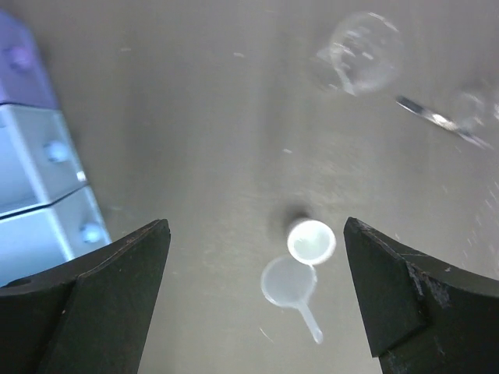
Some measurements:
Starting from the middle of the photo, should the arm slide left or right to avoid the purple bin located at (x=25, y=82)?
right
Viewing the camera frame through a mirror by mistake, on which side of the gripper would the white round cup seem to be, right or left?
left
